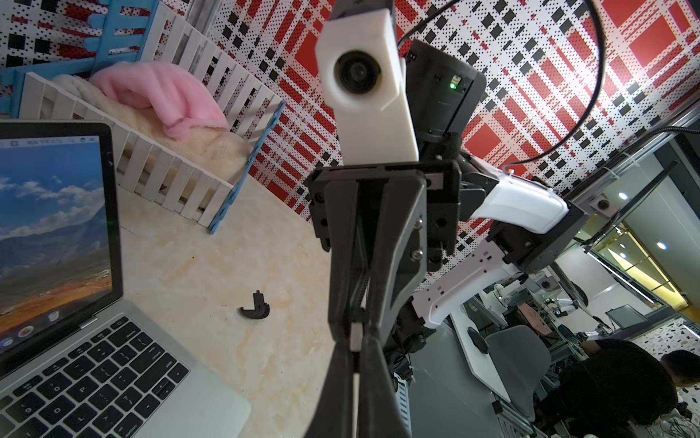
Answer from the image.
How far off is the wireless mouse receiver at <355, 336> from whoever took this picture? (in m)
0.092 m

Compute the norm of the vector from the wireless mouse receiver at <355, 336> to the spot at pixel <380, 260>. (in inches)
1.2 in

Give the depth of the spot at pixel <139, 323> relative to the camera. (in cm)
29.9 cm

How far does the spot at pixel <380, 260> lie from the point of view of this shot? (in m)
0.107 m

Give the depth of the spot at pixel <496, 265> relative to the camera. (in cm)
42.7 cm

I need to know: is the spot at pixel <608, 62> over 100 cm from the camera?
no

